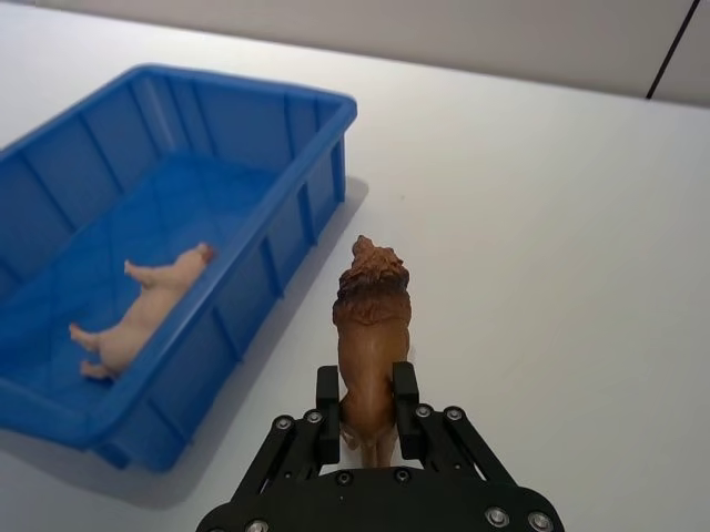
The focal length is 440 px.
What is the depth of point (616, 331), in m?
0.242
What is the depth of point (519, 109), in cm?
40.4
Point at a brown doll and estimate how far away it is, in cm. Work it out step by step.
Pixel: (371, 316)
Opposite edges: (337, 351), (408, 351)
Apparent span = 408 − 337 = 71 px
Physical span ≈ 2.8 cm
Distance from the camera = focal length × physical span / apparent span = 440 × 2.8 / 71 = 17.4 cm
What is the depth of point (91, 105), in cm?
28.7
